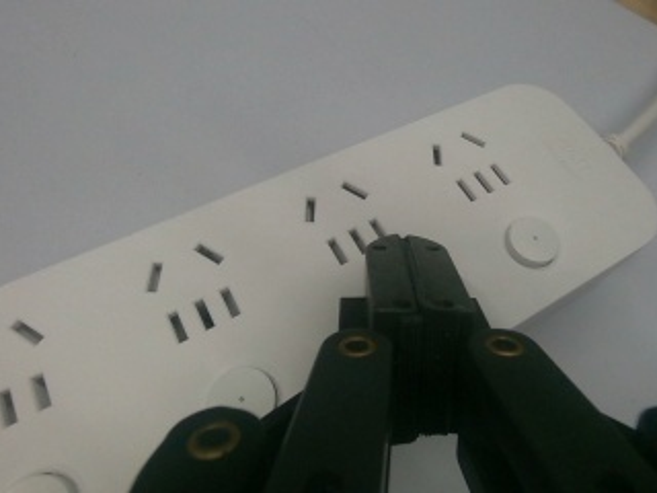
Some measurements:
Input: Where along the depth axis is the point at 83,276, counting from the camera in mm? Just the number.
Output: 109
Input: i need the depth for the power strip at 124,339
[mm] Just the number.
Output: 102
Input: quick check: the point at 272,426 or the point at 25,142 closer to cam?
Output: point at 272,426
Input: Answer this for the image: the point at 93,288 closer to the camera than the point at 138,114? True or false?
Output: True
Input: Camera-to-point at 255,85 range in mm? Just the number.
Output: 184
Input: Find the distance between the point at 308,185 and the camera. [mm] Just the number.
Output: 124
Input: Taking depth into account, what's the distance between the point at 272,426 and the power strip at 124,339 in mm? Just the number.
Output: 52
